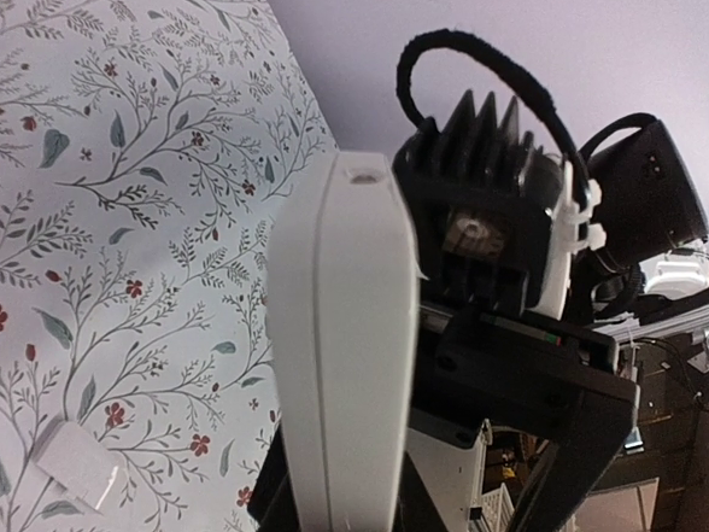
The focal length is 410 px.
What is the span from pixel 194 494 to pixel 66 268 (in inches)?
6.99

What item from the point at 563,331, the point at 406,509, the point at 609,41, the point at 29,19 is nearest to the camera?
the point at 406,509

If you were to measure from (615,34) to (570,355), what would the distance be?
61.5 cm

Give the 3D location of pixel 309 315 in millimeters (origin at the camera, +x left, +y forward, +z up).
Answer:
(5, 43, -5)

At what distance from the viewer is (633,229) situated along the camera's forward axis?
5.85 inches

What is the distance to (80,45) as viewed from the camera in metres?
0.244

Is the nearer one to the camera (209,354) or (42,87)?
(42,87)

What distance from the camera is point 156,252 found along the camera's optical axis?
0.929ft

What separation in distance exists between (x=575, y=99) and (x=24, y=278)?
70.2 cm

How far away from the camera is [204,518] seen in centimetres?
24.7

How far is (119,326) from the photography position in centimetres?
24.0

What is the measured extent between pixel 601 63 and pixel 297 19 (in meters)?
0.492

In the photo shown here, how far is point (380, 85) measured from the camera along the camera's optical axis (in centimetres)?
61.7

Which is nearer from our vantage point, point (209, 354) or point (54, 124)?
point (54, 124)

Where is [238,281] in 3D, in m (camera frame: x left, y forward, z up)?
(0.104, 0.357, -0.014)

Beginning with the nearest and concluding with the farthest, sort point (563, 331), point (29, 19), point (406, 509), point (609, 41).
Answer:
1. point (406, 509)
2. point (563, 331)
3. point (29, 19)
4. point (609, 41)

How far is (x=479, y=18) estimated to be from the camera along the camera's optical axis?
1.729 feet

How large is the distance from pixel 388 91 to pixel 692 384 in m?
0.774

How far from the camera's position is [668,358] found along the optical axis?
2.336 feet

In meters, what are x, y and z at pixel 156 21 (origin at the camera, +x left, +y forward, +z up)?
(0.196, 0.325, 0.242)

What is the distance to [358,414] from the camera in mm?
48

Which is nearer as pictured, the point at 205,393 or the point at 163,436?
the point at 163,436

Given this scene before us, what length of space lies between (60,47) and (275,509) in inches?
13.30
